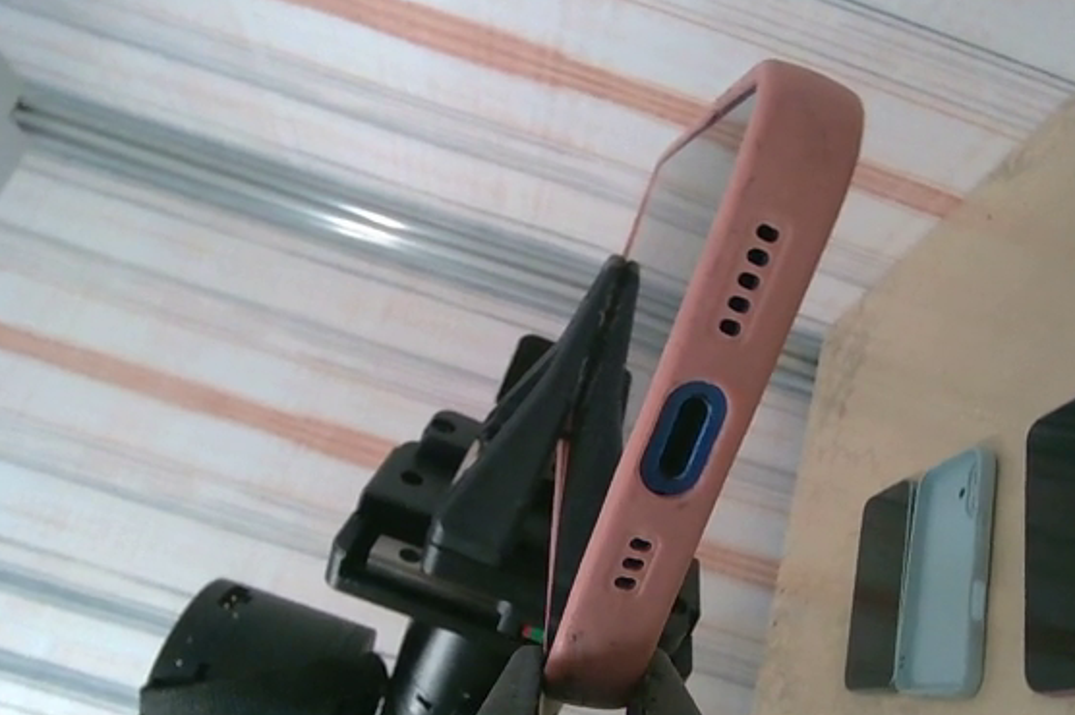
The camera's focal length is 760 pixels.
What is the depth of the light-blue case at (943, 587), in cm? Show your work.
Real size: about 15.2 cm
Opposite edges: (937, 697), (952, 459)
Size in the image = sqrt((952 - 937)^2 + (697 - 459)^2) = 238 px
Distance = focal length * real size / size in the image = 760 * 15.2 / 238 = 48.5 cm
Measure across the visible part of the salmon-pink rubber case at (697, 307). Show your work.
Real size: about 7.1 cm
Opposite edges: (545, 672), (798, 68)
Size in the image = sqrt((798 - 545)^2 + (672 - 68)^2) = 655 px
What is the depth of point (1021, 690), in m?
0.38
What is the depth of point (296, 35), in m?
0.66
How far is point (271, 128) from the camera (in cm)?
79.2
